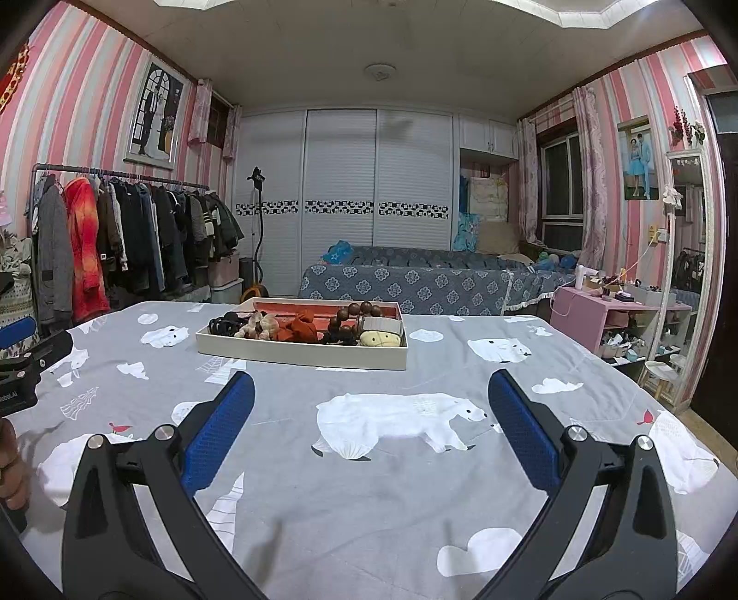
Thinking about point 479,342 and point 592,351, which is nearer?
point 479,342

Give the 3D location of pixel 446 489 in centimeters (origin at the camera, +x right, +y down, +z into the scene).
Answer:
(6.0, 15.0, 17.6)

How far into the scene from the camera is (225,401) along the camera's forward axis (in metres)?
0.08

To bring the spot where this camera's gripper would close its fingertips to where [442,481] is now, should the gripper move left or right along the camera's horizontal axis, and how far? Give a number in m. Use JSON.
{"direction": "right", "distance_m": 0.058}

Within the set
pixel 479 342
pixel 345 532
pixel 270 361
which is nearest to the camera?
pixel 345 532

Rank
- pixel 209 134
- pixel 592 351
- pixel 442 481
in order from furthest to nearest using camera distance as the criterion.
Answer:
1. pixel 209 134
2. pixel 592 351
3. pixel 442 481

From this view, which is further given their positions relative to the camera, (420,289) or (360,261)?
(360,261)

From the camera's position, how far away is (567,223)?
8.449ft

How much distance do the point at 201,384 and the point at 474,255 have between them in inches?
135.07

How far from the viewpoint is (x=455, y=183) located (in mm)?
3393

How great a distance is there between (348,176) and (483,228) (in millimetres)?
1888

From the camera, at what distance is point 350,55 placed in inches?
81.70

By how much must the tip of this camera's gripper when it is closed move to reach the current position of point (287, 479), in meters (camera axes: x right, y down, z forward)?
(-0.065, 0.111, 0.056)

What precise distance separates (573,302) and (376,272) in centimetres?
126.1

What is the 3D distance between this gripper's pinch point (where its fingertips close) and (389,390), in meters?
0.22

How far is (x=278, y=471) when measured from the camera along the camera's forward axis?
7.58 inches

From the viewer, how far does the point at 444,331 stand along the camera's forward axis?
1.726ft

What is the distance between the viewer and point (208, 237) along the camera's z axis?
212.5 centimetres

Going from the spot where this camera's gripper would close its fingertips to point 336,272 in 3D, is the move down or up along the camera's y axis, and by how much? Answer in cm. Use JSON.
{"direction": "up", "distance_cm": 16.0}

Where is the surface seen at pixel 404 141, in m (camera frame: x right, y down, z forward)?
(0.460, -1.947, 3.280)

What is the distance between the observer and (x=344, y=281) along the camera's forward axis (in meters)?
1.64

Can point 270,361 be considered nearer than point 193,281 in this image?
Yes

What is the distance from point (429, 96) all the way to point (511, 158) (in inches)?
55.20

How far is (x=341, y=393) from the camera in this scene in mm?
325

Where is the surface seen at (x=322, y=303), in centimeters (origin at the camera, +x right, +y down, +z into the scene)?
(-10.1, 2.2, 61.9)

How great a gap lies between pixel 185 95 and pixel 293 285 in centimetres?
274.4

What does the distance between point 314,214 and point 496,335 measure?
3.34m
